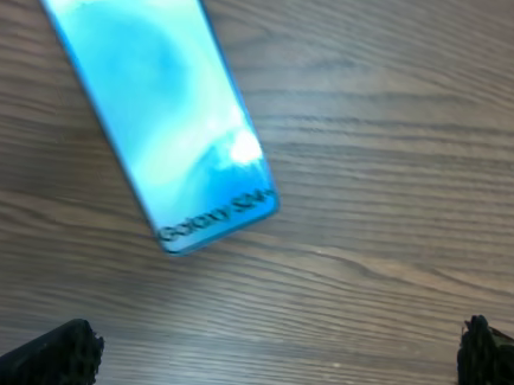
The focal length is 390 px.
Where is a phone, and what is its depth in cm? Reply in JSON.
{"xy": [136, 34], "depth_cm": 19.8}
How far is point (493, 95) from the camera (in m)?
0.263
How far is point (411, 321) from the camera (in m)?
0.284
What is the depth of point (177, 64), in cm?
20.5
